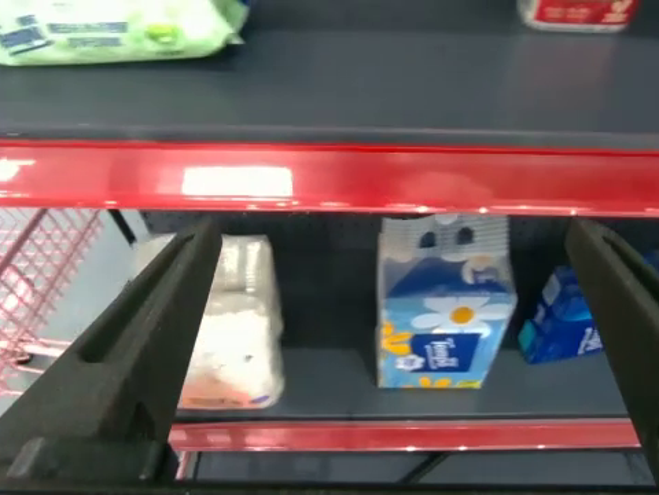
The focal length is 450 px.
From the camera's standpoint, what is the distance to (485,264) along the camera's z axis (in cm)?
45.8

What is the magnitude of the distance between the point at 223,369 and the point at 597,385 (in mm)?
478

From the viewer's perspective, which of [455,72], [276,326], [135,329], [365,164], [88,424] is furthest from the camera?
[276,326]

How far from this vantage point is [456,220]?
17.43 inches

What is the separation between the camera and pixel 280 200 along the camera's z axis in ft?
0.851

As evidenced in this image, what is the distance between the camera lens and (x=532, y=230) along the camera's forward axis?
0.673 meters

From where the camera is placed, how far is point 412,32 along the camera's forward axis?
350mm

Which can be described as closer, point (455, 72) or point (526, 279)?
point (455, 72)

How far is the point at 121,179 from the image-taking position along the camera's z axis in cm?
26.4

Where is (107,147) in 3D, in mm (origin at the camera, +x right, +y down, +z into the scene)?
(-123, -55, 260)

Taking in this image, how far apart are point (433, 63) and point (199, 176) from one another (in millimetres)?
178

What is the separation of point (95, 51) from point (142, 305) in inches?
10.93

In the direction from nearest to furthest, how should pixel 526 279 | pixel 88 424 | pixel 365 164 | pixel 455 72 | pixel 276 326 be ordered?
pixel 88 424 < pixel 365 164 < pixel 455 72 < pixel 276 326 < pixel 526 279

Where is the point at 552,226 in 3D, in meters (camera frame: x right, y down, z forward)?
(0.342, -0.033, 0.674)

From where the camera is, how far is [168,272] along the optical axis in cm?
10.3

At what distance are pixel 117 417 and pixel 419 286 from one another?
0.396 meters

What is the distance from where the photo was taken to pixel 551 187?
25.0cm

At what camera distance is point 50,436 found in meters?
0.066

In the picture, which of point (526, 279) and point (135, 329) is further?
point (526, 279)

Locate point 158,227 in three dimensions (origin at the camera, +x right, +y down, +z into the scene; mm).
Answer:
(-278, -33, 762)

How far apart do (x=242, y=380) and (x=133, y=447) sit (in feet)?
1.570

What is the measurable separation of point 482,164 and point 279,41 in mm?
187

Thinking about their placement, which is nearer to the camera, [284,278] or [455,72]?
[455,72]
